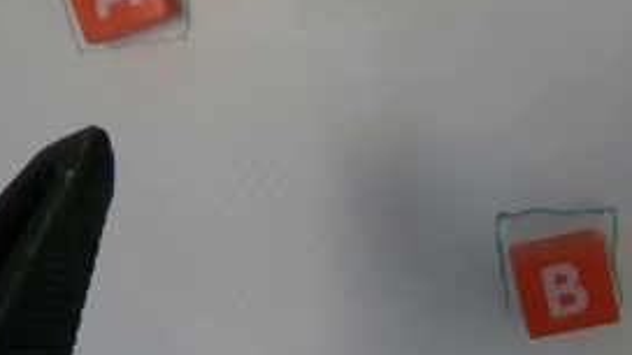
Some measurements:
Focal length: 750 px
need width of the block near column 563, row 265 1.2 in wide.
